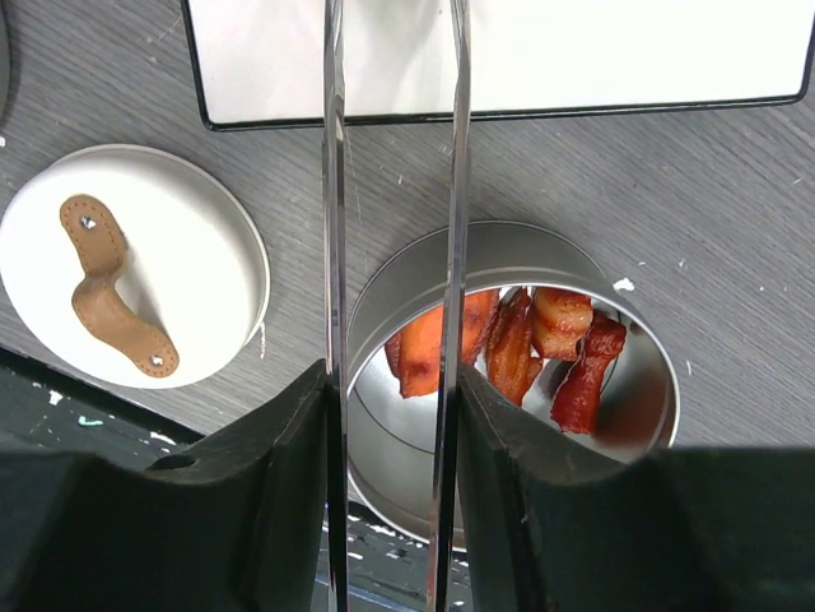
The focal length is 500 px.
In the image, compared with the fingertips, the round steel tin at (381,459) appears lower.
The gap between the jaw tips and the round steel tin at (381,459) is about 5 inches.
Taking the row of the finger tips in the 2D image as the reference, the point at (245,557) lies below it.
